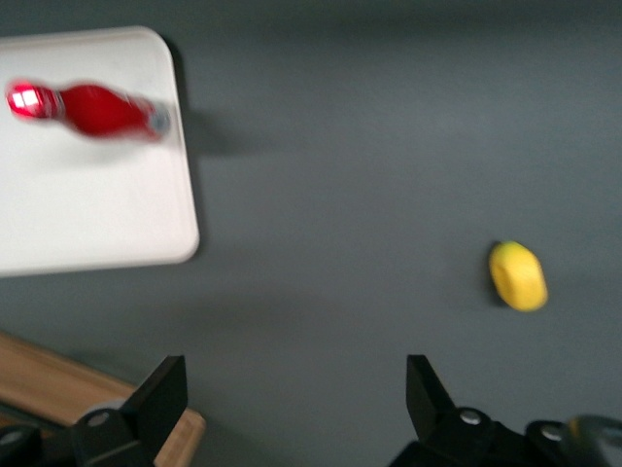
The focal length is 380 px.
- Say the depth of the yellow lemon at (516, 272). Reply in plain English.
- It's roughly 16.7 in from the lens.
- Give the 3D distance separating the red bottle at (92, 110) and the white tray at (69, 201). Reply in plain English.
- I get 7.6 in.
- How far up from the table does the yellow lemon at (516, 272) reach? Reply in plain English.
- It's 2.0 in tall.
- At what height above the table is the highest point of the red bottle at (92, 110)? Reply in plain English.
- It reaches 6.9 in.
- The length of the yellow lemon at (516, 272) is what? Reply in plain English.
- Approximately 3.3 in.
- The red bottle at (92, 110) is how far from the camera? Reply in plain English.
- Estimated at 12.3 in.
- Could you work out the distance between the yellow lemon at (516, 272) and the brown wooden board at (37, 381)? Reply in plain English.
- Best guess: 23.0 in.
